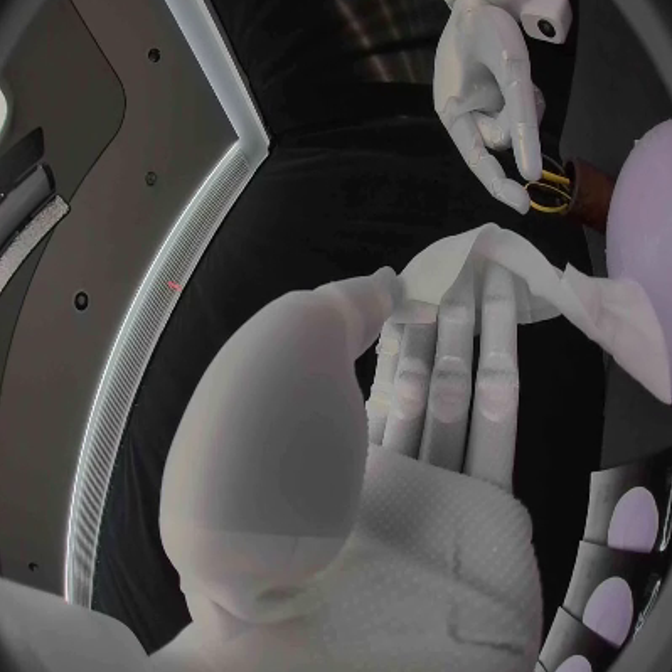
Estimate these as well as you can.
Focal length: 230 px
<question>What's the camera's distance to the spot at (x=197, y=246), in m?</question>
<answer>1.223 m or so.</answer>
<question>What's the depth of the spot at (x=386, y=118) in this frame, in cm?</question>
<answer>It's roughly 103.6 cm from the lens.</answer>
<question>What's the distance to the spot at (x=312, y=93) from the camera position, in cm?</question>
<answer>I'd estimate 107.0 cm.</answer>
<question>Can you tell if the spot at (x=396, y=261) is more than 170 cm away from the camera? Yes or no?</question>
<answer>no</answer>
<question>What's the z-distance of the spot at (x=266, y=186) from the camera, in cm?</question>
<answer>Maybe 131.0 cm.</answer>
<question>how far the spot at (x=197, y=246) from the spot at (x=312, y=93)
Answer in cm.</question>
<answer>Best guess: 102.7 cm.</answer>
